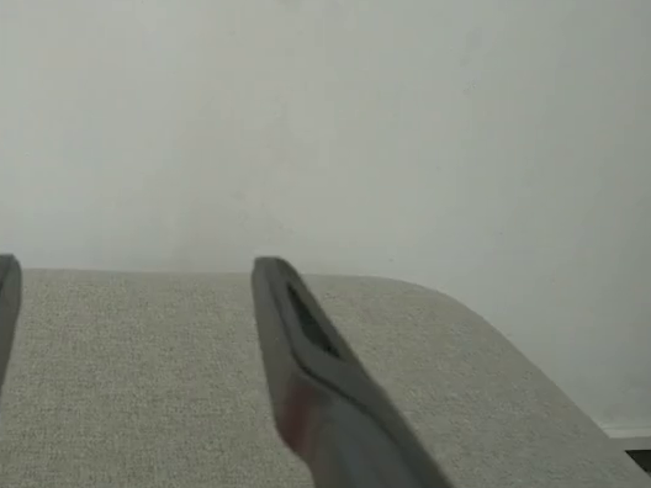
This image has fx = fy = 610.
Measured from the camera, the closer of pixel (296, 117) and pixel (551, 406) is pixel (551, 406).
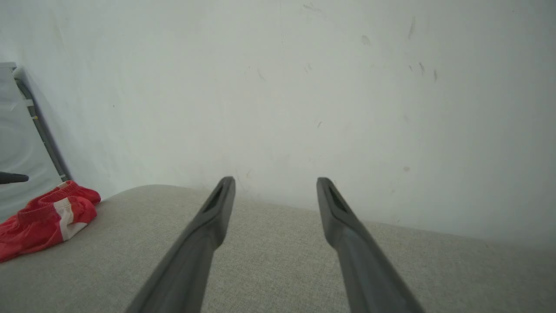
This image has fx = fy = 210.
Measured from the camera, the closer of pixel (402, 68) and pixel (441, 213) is pixel (402, 68).
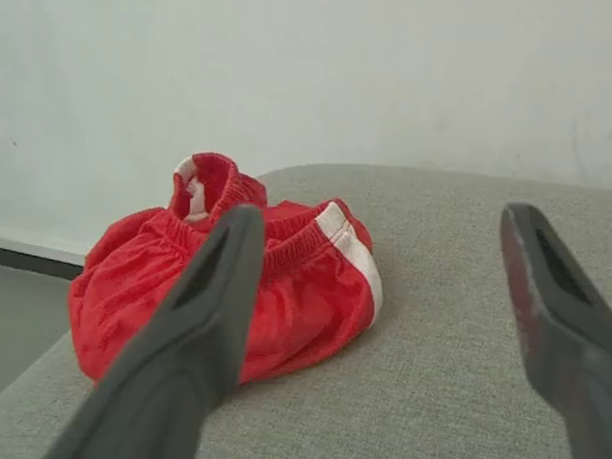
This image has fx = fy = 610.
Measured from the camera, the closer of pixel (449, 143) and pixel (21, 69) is pixel (449, 143).
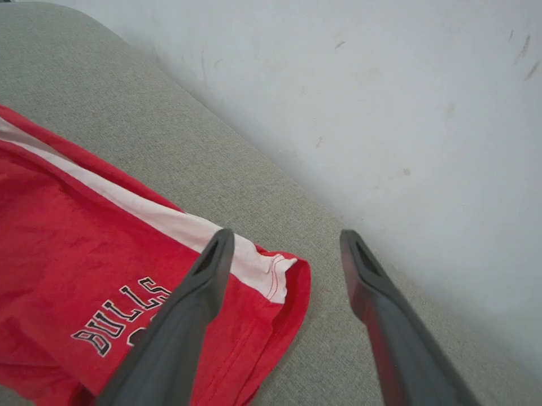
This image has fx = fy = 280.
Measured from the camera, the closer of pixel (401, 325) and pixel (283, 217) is pixel (401, 325).
